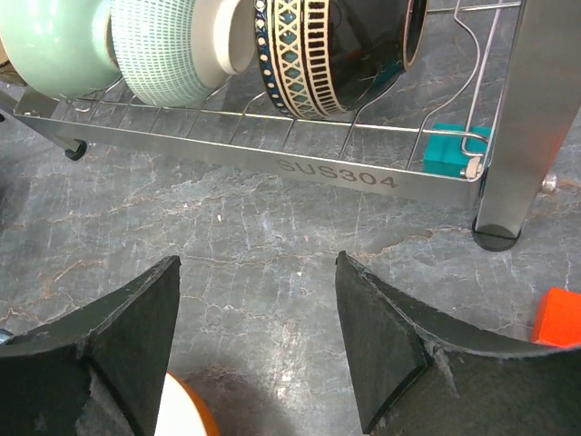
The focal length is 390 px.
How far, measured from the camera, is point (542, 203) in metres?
0.221

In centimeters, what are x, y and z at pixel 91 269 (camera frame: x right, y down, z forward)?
(-17.1, 4.4, 32.3)

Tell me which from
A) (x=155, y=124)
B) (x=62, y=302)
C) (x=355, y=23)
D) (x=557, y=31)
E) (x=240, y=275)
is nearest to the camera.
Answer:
(x=557, y=31)

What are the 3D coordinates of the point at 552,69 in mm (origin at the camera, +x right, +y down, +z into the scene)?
(69, -39, 108)

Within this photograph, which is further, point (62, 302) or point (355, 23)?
point (62, 302)

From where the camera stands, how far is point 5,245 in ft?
1.242

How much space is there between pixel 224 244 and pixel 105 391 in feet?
0.690

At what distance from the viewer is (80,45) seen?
10.68 inches

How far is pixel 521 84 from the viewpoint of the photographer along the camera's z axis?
0.116 m

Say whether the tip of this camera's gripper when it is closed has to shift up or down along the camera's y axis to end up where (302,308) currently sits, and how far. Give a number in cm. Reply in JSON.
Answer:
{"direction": "down", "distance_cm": 3.9}

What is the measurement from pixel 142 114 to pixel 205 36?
6.80 inches

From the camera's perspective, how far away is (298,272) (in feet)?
0.842

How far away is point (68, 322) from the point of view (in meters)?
0.081

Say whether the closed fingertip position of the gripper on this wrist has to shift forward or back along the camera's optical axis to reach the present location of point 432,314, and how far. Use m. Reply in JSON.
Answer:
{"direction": "back", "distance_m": 0.056}

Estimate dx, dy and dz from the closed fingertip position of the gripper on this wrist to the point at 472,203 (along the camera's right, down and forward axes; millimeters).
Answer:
(94, -24, 33)

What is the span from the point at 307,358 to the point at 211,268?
0.095 metres

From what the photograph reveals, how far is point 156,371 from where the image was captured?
0.365 ft

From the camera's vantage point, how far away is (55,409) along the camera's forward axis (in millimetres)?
57

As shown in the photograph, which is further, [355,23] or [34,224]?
[34,224]

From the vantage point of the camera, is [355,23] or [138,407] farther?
[355,23]

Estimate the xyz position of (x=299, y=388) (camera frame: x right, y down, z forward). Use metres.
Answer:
(0.005, 0.100, 0.230)

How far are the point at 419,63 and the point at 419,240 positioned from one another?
0.428 feet

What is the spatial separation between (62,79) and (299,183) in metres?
0.198

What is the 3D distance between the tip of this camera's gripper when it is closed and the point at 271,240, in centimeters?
12.3

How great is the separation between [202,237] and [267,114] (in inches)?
4.35

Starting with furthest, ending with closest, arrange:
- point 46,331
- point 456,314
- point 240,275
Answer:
point 240,275
point 456,314
point 46,331

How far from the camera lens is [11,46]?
0.261 m
